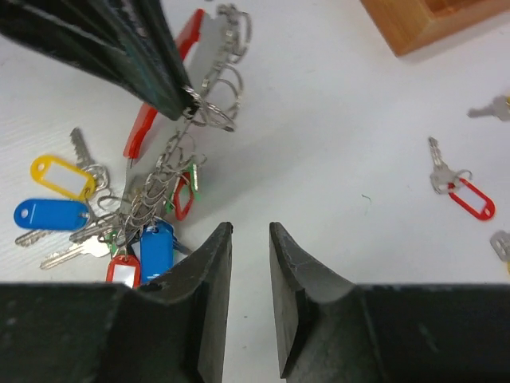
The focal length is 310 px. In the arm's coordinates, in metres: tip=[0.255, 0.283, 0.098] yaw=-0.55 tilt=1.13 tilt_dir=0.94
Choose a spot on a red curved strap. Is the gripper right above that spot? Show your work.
Red curved strap: at (188, 36)
Spot straight below the gripper: (233, 242)
Error right in the picture: about -0.034 m
Error up in the picture: about 0.108 m
Picture right, in the arm's axes = (cos(yaw), sin(yaw)) = (cos(-0.55), sin(-0.55)) = (0.853, -0.523)
Picture up, in the arm's axes = (-sin(yaw), cos(yaw)) = (0.523, 0.853)
Move = error right * picture right + error up * picture up = -0.034 * (0.853, -0.523) + 0.108 * (0.523, 0.853) = (0.027, 0.110) m
Target = tip + move = (0.255, 0.283) + (0.027, 0.110) = (0.282, 0.393) m
Distance to move = sqrt(0.027^2 + 0.110^2) = 0.113 m
Lined up (within 0.02 m)? 0.113 >= 0.02, so no
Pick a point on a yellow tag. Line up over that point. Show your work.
Yellow tag: at (50, 171)
Spot straight below the gripper: (233, 242)
Error right in the picture: about -0.134 m
Error up in the picture: about 0.049 m
Picture right, in the arm's axes = (cos(yaw), sin(yaw)) = (cos(-0.55), sin(-0.55)) = (0.853, -0.523)
Picture up, in the arm's axes = (-sin(yaw), cos(yaw)) = (0.523, 0.853)
Move = error right * picture right + error up * picture up = -0.134 * (0.853, -0.523) + 0.049 * (0.523, 0.853) = (-0.089, 0.112) m
Target = tip + move = (0.255, 0.283) + (-0.089, 0.112) = (0.166, 0.395) m
Distance to move = sqrt((-0.089)^2 + 0.112^2) = 0.143 m
Lined up before moving (within 0.02 m)? 0.143 >= 0.02, so no
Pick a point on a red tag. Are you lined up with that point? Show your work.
Red tag: at (479, 205)
Spot straight below the gripper: (233, 242)
Error right in the picture: about 0.220 m
Error up in the picture: about 0.034 m
Picture right, in the arm's axes = (cos(yaw), sin(yaw)) = (cos(-0.55), sin(-0.55)) = (0.853, -0.523)
Picture up, in the arm's axes = (-sin(yaw), cos(yaw)) = (0.523, 0.853)
Move = error right * picture right + error up * picture up = 0.220 * (0.853, -0.523) + 0.034 * (0.523, 0.853) = (0.205, -0.086) m
Target = tip + move = (0.255, 0.283) + (0.205, -0.086) = (0.460, 0.197) m
Distance to move = sqrt(0.205^2 + (-0.086)^2) = 0.222 m
Lined up (within 0.02 m)? 0.222 >= 0.02, so no
